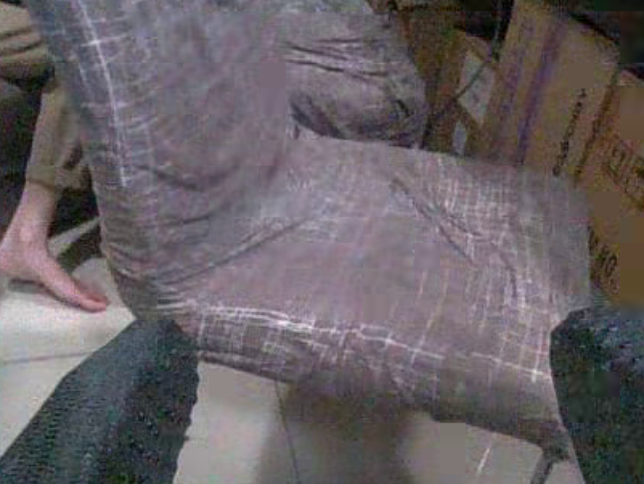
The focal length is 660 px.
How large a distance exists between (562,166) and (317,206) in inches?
18.00

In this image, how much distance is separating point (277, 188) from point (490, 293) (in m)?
0.28

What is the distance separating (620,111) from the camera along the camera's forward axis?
0.89m

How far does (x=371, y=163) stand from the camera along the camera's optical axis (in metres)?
0.83

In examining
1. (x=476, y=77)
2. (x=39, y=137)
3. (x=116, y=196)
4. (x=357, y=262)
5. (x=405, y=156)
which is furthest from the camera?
(x=476, y=77)

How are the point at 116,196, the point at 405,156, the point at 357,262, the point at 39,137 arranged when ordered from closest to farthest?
1. the point at 116,196
2. the point at 357,262
3. the point at 405,156
4. the point at 39,137

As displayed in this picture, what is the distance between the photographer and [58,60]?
505 mm

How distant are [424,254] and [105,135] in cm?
33.7

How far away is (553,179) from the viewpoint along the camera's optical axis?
82.2cm

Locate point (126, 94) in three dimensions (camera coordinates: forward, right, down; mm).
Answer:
(532, -157, -117)

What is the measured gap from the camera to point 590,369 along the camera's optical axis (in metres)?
0.09

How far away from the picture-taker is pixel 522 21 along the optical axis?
1.11 metres

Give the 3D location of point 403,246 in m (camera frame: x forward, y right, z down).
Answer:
(0.698, 0.086, 0.006)

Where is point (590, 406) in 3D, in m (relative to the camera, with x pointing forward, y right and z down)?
(0.090, 0.037, 0.023)

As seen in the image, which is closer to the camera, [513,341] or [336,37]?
[513,341]

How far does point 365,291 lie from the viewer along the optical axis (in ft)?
2.08

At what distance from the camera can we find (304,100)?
3.187 feet

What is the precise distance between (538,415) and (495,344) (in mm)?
72

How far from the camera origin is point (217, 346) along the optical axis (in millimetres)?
611

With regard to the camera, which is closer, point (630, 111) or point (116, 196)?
point (116, 196)

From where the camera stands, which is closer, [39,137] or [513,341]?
[513,341]

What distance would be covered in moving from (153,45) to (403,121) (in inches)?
18.90

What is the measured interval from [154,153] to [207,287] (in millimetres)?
135
